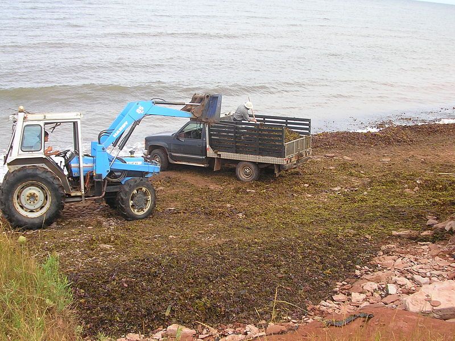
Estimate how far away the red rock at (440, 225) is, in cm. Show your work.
Edges: (432, 227), (447, 222)
Actual size ≈ 28.7 cm
Size in pixels = √((447 − 432)² + (227 − 222)²) = 16 px
Focal length ≈ 520 px
Depth = focal length × actual size ÷ size in pixels = 520 × 28.7 ÷ 16 = 932.8 cm
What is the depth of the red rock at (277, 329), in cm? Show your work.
Edges: (265, 330), (286, 328)
Actual size ≈ 26.2 cm
Size in pixels = √((286 − 265)² + (330 − 328)²) = 21 px
Depth = focal length × actual size ÷ size in pixels = 520 × 26.2 ÷ 21 = 648.8 cm
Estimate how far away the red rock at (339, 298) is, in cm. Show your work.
Edges: (332, 299), (346, 297)
Actual size ≈ 19.4 cm
Size in pixels = √((346 − 332)² + (299 − 297)²) = 14 px
Depth = focal length × actual size ÷ size in pixels = 520 × 19.4 ÷ 14 = 720.6 cm
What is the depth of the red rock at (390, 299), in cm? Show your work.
Edges: (382, 302), (398, 295)
Actual size ≈ 23.2 cm
Size in pixels = √((398 − 382)² + (302 − 295)²) = 17 px
Depth = focal length × actual size ÷ size in pixels = 520 × 23.2 ÷ 17 = 709.6 cm
